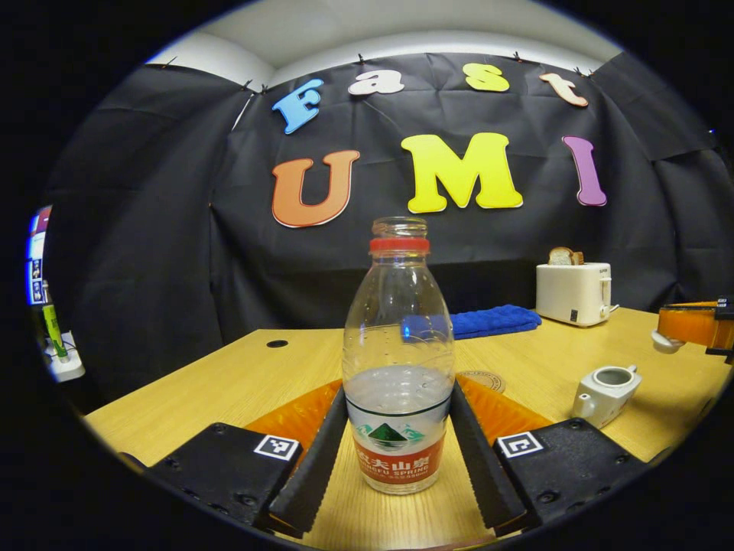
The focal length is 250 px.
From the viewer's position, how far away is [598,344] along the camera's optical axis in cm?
26.8

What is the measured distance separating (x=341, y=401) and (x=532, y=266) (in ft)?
2.18

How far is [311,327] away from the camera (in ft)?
2.28

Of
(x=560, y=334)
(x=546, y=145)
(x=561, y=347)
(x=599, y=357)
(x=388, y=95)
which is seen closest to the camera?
(x=599, y=357)

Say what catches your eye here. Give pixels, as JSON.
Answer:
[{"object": "clear water bottle", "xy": [397, 367]}, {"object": "white teapot", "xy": [605, 389]}, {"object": "green bottle", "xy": [53, 329]}, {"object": "small white lid", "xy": [664, 341]}]

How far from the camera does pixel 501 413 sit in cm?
8.3

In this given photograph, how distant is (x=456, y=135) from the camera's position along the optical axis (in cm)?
60.9

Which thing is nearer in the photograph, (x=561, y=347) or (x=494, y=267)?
(x=561, y=347)

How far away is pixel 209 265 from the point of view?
2.221ft

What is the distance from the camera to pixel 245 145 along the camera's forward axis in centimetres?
72.6

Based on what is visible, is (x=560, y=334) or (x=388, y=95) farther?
(x=388, y=95)

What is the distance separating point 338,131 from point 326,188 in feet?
0.86

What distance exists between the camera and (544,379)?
232 millimetres

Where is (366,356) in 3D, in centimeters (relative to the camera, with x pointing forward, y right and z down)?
(10.4, -0.1, 4.1)

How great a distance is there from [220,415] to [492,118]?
3.531 ft

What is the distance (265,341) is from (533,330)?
0.62 m

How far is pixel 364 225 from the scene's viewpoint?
656 millimetres

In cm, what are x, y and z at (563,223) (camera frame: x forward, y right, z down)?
(53.9, 57.5, -18.6)
